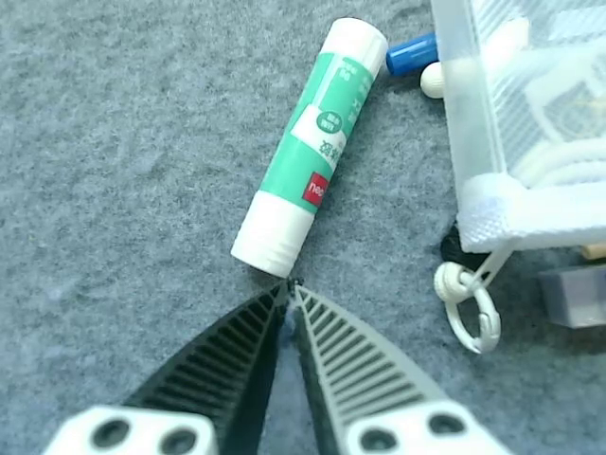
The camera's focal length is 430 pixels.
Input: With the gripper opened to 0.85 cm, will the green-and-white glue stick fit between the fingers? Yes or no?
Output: no
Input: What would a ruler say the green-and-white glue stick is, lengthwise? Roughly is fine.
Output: about 8 cm
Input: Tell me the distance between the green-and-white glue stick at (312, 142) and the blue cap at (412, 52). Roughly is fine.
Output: about 5 cm
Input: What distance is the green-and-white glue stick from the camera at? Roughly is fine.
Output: about 12 cm
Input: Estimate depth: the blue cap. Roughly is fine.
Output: about 14 cm
